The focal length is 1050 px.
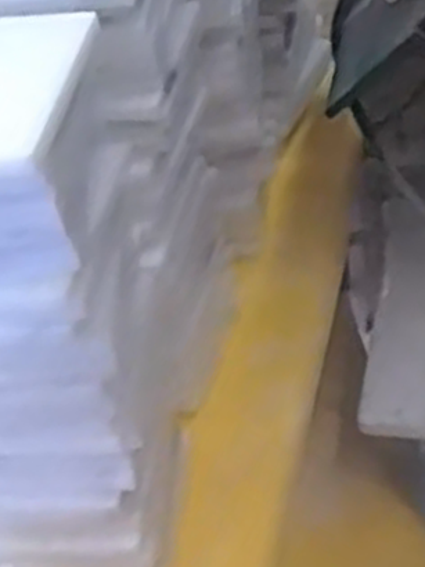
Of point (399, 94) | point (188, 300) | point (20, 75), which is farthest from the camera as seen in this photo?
point (399, 94)

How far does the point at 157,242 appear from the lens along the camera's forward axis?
594mm

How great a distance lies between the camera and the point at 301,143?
0.914 metres

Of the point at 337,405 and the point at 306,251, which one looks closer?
the point at 306,251

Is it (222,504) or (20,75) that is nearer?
(20,75)

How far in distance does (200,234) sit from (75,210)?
240 mm

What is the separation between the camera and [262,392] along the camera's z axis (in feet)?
2.335

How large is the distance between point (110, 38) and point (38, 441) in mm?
194

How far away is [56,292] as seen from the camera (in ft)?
1.458

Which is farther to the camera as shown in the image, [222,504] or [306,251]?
[306,251]

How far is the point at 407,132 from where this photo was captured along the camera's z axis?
0.876 metres

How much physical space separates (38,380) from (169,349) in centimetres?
15.6

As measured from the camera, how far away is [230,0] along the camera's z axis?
2.160ft

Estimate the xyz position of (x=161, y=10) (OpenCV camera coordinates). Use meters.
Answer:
(-0.026, -0.142, 0.546)

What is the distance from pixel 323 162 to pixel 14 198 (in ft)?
1.706

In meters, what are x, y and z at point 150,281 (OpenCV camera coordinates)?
(-0.033, -0.001, 0.571)

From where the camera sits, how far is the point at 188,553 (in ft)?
2.120

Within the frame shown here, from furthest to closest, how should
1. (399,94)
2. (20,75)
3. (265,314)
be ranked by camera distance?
(399,94), (265,314), (20,75)

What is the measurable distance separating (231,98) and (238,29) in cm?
4.9

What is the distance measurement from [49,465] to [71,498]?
0.028 metres

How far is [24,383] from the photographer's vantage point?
48.0cm

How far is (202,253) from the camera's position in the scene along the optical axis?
0.682 meters

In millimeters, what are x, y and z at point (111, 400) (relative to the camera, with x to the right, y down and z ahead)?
(-46, 53, 491)
